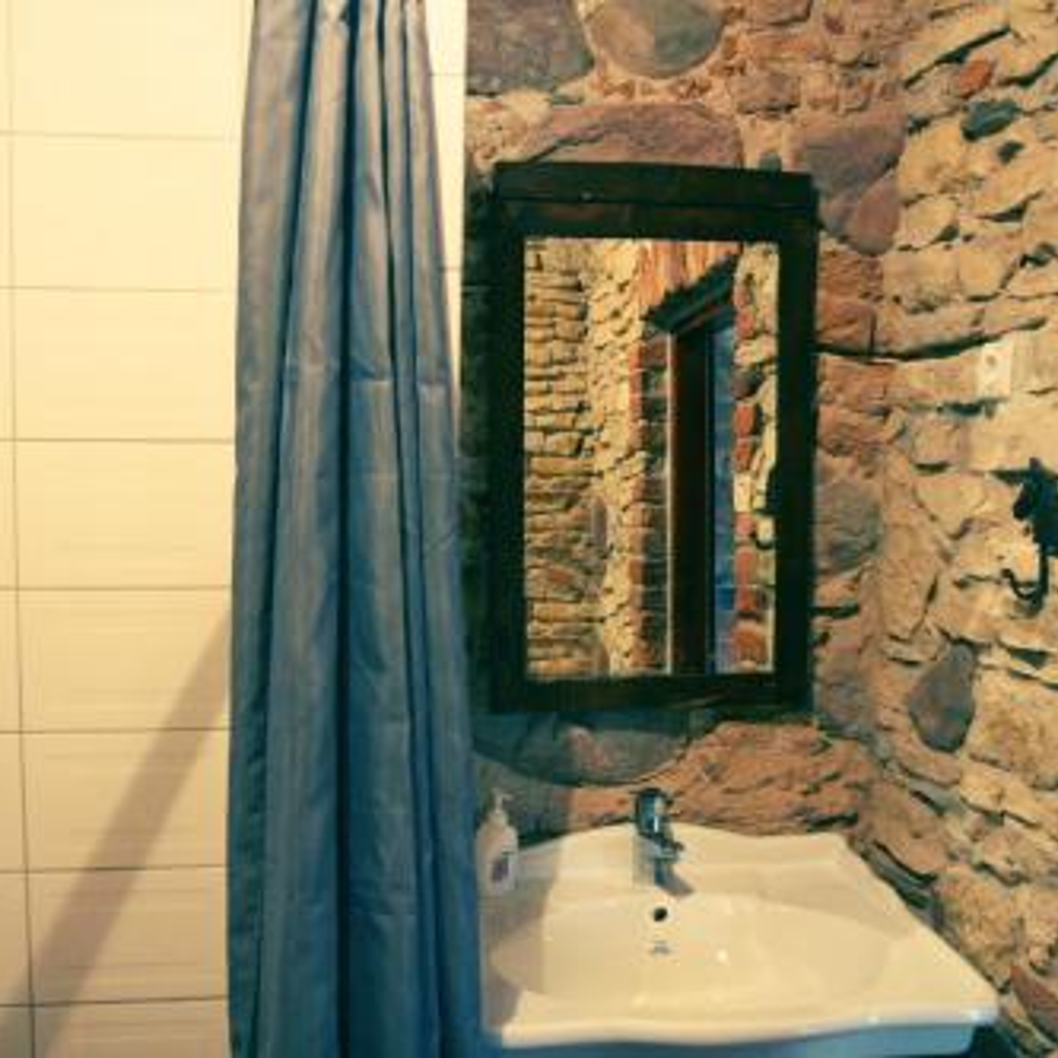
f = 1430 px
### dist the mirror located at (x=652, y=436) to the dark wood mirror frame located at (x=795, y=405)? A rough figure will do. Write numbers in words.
twenty-one centimetres

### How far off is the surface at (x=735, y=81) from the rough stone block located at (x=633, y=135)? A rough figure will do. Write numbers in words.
sixteen centimetres

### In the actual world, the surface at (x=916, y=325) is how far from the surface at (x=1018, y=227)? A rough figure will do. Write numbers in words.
twenty-three centimetres

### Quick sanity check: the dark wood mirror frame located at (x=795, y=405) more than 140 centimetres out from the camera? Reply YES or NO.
YES

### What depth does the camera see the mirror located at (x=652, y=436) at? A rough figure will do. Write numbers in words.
one hundred ninety-three centimetres

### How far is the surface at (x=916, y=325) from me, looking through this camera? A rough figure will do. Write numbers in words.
one hundred ninety-three centimetres

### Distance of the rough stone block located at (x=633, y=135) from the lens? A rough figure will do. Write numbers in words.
one hundred ninety-two centimetres

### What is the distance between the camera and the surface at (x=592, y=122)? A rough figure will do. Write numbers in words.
one hundred ninety-one centimetres

